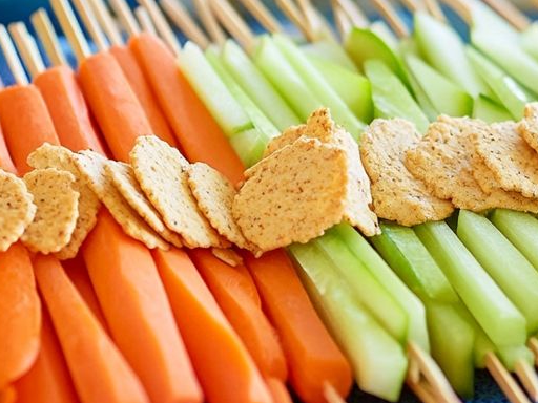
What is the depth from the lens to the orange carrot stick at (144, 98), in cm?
66.8
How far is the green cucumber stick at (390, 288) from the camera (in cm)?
59.8
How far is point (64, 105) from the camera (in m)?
0.654
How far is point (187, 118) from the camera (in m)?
0.657
